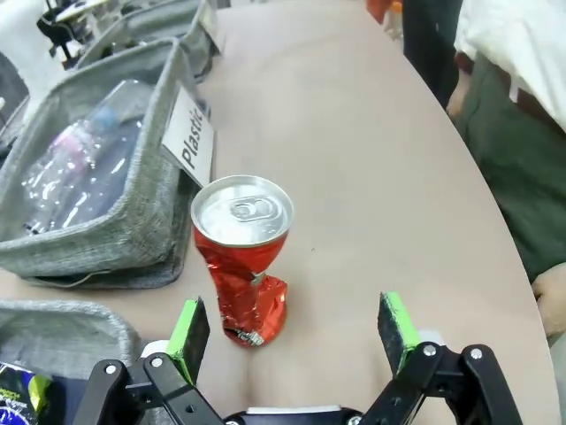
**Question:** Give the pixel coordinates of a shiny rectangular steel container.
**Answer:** I'd need a view that shows the shiny rectangular steel container, and this one doesn't.

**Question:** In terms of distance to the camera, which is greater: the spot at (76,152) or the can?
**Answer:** The spot at (76,152)

